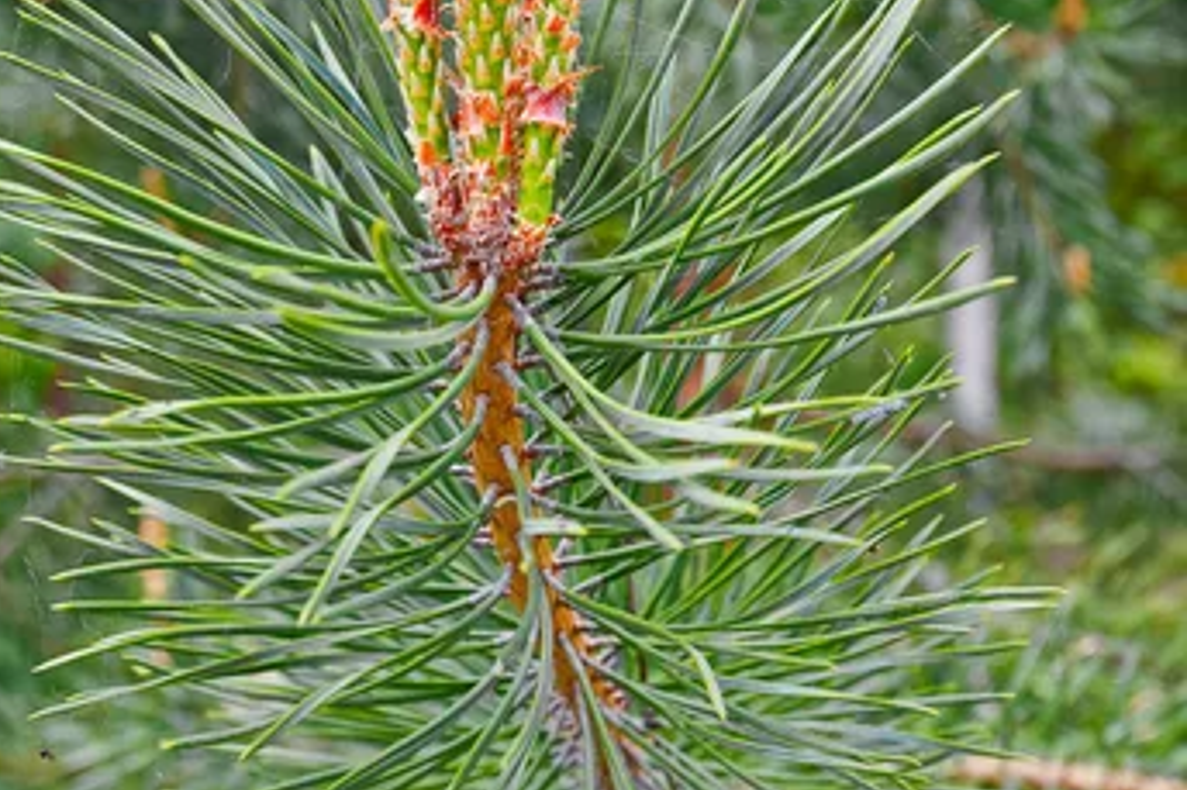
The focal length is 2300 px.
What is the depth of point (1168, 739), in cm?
45.1
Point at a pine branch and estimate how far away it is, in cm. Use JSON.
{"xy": [526, 453], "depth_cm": 32.1}
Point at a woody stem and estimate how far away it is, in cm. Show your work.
Position in the image: (508, 505)
Edge pixels: (498, 284), (581, 719)
Span in pixels = sqrt((581 - 498)**2 + (719 - 284)**2) = 443 px
Actual span ~ 6.2 cm
Distance = focal length * actual span / span in pixels = 2300 * 6.2 / 443 = 32.2 cm
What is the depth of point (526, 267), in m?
0.314
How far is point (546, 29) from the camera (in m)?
0.300
